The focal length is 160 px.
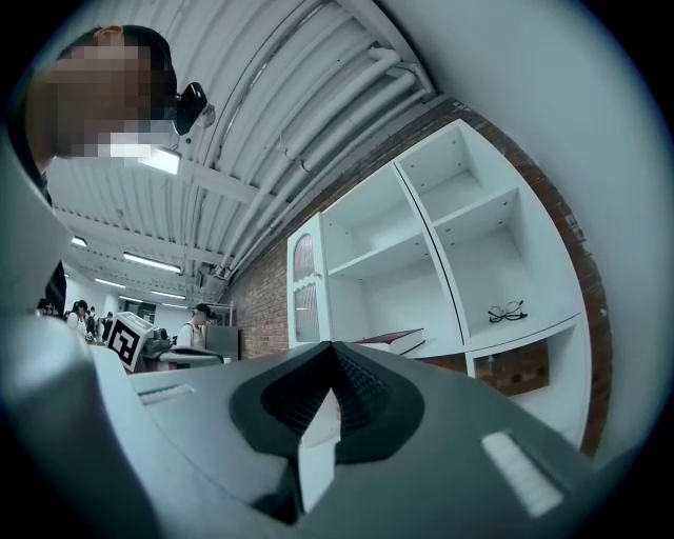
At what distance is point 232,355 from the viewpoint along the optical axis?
6.564ft

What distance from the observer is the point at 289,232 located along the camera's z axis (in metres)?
1.674

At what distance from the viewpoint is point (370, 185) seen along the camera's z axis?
24.22 inches

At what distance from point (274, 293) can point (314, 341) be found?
46.32 inches

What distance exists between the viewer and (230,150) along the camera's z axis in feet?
3.757

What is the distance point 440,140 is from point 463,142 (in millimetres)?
91

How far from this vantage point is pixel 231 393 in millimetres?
42

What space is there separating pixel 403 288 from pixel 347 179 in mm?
966

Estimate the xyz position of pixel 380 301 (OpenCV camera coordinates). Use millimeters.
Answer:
(201, 159, 705)

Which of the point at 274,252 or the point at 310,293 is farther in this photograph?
the point at 274,252

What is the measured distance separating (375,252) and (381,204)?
345 mm

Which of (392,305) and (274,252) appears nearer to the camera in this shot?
(392,305)

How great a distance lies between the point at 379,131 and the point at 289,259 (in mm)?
1147

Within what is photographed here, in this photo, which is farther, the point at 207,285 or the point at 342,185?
the point at 207,285

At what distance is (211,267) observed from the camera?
311.4cm

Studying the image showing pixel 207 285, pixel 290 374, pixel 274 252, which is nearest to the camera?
pixel 290 374

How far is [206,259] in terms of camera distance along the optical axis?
8.677 feet

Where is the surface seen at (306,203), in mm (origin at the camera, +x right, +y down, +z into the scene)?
(-298, -635, 1525)

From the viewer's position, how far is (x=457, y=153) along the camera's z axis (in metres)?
0.441

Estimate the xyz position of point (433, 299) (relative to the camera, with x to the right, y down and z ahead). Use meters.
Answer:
(0.371, 0.126, 0.550)

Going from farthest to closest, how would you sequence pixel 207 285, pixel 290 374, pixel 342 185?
pixel 207 285, pixel 342 185, pixel 290 374

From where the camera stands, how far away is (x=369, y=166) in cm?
102.1

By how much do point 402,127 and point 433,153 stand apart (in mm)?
704
